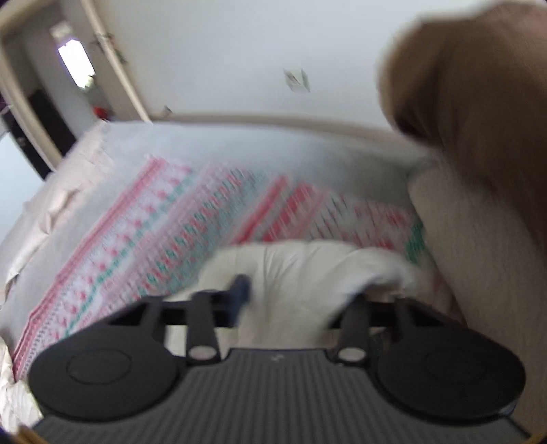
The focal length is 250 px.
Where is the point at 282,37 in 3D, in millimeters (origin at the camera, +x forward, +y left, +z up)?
(779, -21, 689)

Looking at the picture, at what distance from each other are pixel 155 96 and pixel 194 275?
168.5cm

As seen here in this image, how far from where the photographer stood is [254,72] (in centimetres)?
98.2

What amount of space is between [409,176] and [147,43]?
5.172ft

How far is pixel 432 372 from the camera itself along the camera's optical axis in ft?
0.14

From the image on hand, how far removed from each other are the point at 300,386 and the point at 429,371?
0.03m

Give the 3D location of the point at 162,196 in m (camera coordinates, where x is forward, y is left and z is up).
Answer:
(0.330, 0.160, 0.033)

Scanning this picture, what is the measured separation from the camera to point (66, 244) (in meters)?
0.37

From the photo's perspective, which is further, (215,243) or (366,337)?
(215,243)

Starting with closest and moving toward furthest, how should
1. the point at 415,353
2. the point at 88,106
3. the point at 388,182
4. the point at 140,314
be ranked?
the point at 415,353
the point at 140,314
the point at 388,182
the point at 88,106

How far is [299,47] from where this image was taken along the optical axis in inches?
30.86

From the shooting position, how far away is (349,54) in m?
0.72

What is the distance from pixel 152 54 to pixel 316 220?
1544 millimetres

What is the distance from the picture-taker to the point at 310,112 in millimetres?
1013

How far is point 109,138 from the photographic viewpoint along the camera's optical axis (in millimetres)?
673

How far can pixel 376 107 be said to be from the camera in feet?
2.72

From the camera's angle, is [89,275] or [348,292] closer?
[348,292]

